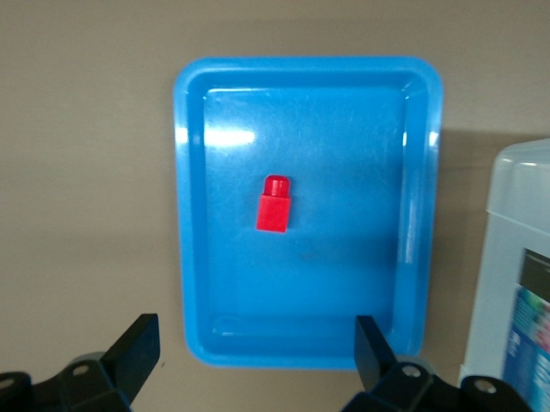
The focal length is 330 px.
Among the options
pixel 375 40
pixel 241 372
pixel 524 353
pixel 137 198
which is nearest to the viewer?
pixel 524 353

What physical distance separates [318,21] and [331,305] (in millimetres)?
307

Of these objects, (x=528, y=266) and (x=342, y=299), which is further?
(x=342, y=299)

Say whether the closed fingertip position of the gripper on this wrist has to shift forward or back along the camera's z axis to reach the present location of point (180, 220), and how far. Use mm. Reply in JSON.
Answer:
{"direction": "forward", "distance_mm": 181}

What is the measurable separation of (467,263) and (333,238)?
15.6 centimetres

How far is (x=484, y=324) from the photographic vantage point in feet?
1.202

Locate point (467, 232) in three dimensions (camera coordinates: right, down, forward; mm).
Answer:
(212, 25, 369)

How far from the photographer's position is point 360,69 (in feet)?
1.037

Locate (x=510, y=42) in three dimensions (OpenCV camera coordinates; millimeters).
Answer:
(236, -169, 334)

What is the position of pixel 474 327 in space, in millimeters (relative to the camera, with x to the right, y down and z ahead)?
(229, 137, 384)

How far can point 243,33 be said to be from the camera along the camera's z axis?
0.337 metres

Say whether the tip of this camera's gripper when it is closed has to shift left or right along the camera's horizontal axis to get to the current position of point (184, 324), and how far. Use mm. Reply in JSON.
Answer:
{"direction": "left", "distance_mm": 94}

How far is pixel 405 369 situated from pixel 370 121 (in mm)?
289

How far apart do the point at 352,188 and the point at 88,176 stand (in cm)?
29.1

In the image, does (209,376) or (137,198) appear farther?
(209,376)

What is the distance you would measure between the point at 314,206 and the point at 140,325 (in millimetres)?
256

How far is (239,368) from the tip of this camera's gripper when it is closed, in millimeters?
274

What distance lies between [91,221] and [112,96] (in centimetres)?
14.0

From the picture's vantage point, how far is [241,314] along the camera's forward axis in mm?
391

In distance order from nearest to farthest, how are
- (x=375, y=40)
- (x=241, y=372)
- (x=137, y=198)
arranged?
1. (x=375, y=40)
2. (x=137, y=198)
3. (x=241, y=372)

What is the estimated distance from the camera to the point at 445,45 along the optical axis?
33.6cm

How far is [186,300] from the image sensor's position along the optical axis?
1.195 ft

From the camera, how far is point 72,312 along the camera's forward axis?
39.2cm

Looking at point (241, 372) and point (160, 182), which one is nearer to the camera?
point (160, 182)

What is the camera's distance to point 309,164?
358 mm

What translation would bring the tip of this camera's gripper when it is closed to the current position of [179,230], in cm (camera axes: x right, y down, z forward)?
(-9.3, -4.1, 18.4)

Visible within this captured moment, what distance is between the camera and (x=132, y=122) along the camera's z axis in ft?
1.161
